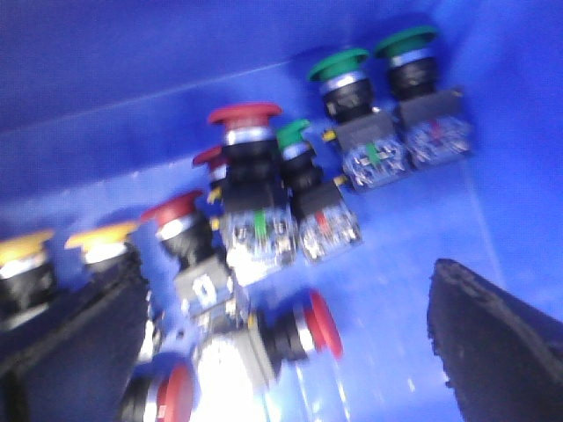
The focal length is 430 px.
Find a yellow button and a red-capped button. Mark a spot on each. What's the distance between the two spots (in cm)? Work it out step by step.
Yellow button: pixel (22, 246), depth ≈ 22.5 cm
Red-capped button: pixel (247, 114), depth ≈ 20.5 cm
Gap across the image ≈ 13.5 cm
Depth gap = 22.5 - 20.5 = 2.0 cm
Total distance = sqrt(gap across the image^2 + depth gap^2) = sqrt(13.5^2 + 2.0^2) = 13.6 cm
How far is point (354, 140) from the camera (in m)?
0.237
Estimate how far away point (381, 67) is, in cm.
25.8
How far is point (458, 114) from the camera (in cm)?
23.8
